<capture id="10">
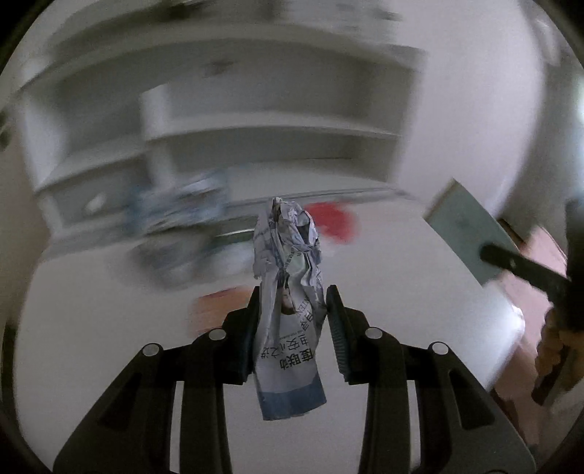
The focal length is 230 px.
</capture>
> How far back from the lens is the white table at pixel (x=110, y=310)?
about 19.1 cm
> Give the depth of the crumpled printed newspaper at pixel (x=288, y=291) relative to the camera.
about 10.9 cm
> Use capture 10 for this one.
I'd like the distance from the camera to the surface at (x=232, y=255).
about 23.7 cm
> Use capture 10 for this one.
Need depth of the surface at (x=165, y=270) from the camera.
about 24.3 cm
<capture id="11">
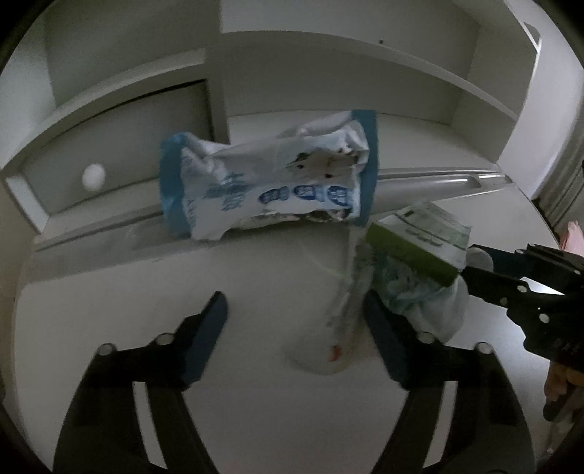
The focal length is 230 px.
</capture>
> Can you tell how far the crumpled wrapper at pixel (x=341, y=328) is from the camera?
about 11.7 cm
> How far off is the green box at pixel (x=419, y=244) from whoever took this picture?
about 9.9 cm
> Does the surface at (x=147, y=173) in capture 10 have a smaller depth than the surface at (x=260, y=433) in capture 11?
nope
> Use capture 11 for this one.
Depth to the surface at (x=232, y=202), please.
about 13.4 cm
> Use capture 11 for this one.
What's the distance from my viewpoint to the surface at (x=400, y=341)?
about 6.9 cm
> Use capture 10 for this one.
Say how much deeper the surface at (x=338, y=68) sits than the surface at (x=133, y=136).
about 8.3 cm
